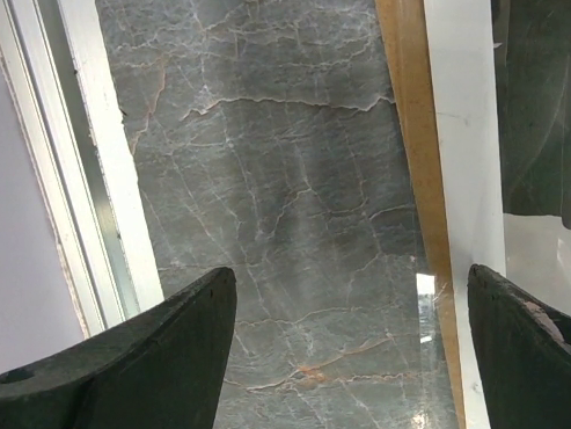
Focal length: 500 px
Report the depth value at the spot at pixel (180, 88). 154 millimeters
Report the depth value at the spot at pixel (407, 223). 148 millimeters
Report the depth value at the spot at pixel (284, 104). 146 millimeters
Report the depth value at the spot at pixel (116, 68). 158 millimeters
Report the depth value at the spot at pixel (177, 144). 162 millimeters
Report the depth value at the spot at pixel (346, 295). 164 millimeters
